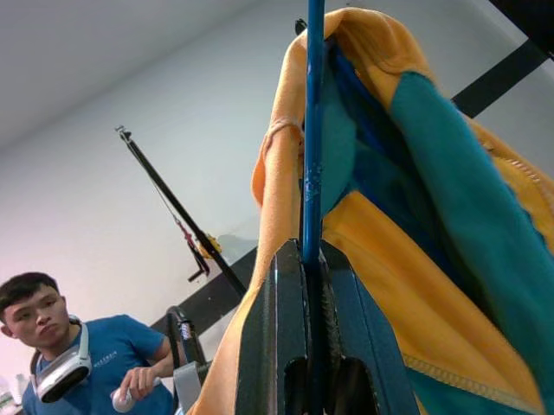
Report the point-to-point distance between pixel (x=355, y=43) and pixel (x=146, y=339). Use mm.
It's about 1055 mm.
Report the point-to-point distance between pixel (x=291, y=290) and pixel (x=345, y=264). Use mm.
It's about 18 mm.
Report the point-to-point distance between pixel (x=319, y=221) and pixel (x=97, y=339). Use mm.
It's about 1123 mm.
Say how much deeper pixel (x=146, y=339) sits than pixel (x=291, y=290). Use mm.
938 mm behind.
